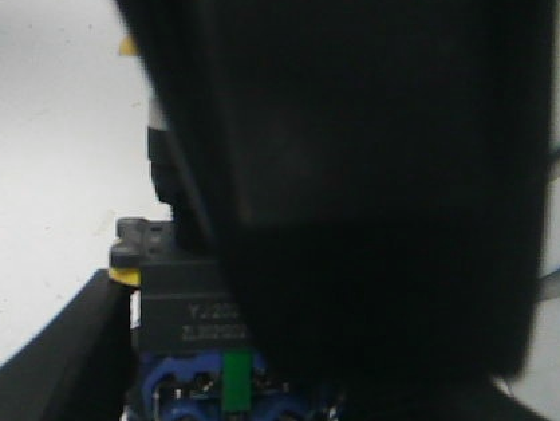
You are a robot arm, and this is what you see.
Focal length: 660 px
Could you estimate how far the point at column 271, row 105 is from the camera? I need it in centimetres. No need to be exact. 7 cm.
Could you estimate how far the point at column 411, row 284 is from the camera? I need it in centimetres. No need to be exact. 8 cm.
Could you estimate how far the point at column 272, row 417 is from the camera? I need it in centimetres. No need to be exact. 12 cm.
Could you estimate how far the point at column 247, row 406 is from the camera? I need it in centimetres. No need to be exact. 11 cm.
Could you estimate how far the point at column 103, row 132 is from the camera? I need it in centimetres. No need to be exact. 51 cm.
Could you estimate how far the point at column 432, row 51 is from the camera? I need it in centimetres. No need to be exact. 6 cm.
